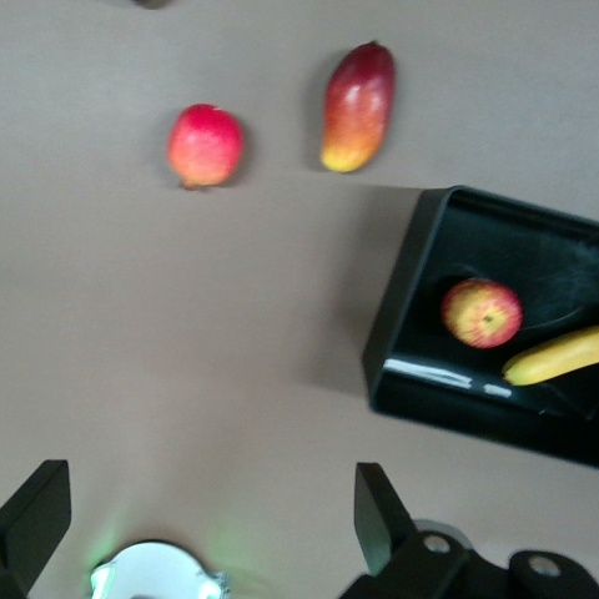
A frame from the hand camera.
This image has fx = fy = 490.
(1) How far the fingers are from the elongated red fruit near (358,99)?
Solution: 408 mm.
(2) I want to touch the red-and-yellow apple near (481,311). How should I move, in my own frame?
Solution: 259 mm to the right, 26 mm up, 342 mm forward.
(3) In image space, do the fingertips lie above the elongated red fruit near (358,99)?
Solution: No.
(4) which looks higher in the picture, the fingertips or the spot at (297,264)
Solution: The spot at (297,264).
